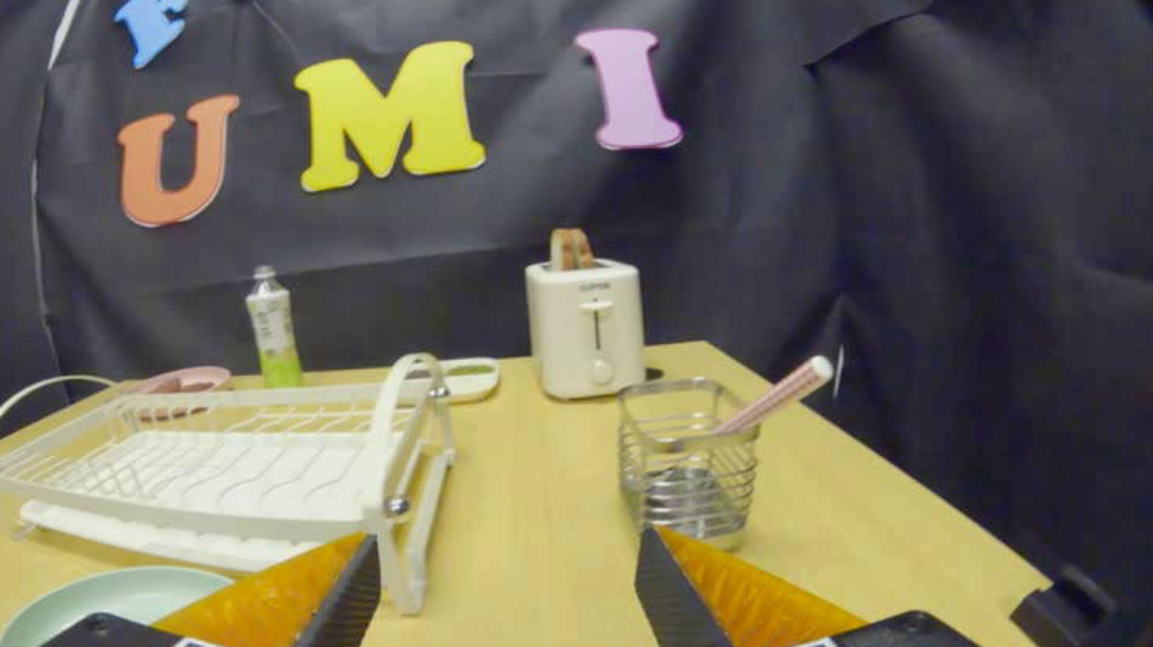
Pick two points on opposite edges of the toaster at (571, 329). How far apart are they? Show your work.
True size: about 12.9 cm
Endpoints: (531, 332), (642, 325)
Apparent size = sqrt((642 - 531)^2 + (332 - 325)^2) = 111 px
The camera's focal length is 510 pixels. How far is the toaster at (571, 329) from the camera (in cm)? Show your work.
Depth = focal length * true size / apparent size = 510 * 12.9 / 111 = 59.3 cm
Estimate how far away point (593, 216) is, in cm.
87.8
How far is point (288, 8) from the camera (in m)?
0.77
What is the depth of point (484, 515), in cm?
36.3
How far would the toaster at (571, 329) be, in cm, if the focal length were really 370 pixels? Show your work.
Depth = focal length * true size / apparent size = 370 * 12.9 / 111 = 43.0 cm
